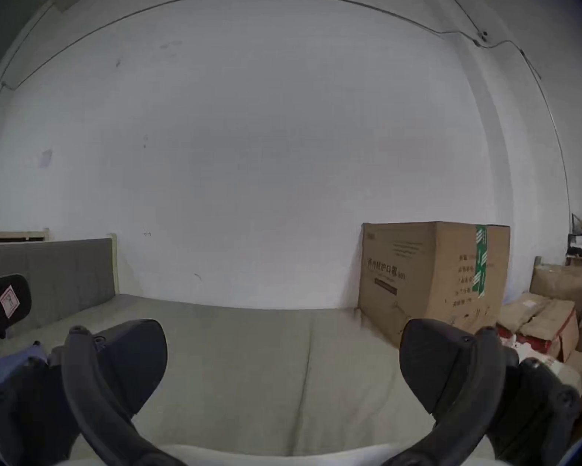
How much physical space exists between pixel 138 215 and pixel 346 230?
124.3 cm

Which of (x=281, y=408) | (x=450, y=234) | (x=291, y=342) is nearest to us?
(x=281, y=408)

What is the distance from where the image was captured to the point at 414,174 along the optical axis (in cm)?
116.5

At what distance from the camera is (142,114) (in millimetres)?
1022

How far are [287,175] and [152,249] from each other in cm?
90.9

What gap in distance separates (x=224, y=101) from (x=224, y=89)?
9.8 cm

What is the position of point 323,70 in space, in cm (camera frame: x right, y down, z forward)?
(23.0, -105.8, 109.9)

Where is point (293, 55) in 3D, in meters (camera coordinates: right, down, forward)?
(0.032, -1.188, 1.079)

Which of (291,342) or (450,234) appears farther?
(291,342)

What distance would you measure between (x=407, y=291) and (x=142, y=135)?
167.2 centimetres

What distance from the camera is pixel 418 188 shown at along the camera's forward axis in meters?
1.170

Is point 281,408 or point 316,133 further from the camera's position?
point 316,133

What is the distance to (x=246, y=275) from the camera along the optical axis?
1.121 m

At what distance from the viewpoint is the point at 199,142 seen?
1.071 m

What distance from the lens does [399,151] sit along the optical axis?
1.154 m

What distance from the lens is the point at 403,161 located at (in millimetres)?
1158

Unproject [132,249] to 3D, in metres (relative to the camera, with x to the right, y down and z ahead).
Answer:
(-0.978, 0.113, 1.051)

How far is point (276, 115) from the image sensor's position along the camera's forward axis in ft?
3.606

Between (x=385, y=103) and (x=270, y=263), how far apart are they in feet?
4.152

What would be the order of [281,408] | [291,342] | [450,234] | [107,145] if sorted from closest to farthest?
[281,408]
[450,234]
[291,342]
[107,145]

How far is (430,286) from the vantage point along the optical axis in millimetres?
581

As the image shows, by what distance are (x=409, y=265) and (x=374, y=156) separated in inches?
28.69
